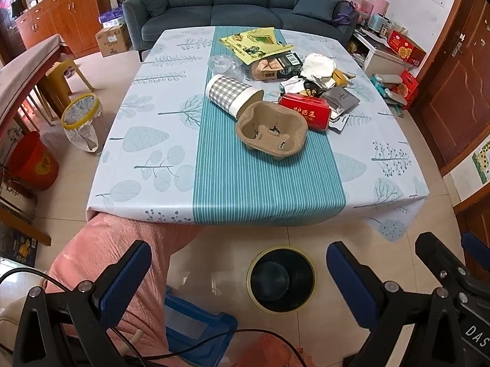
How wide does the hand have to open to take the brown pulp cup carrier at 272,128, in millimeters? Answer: The brown pulp cup carrier at 272,128 has a width of 109 mm.
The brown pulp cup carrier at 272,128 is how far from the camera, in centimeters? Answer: The camera is separated from the brown pulp cup carrier at 272,128 by 36.6 cm.
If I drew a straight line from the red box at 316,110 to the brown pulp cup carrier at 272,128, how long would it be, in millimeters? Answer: The distance from the red box at 316,110 to the brown pulp cup carrier at 272,128 is 86 mm.
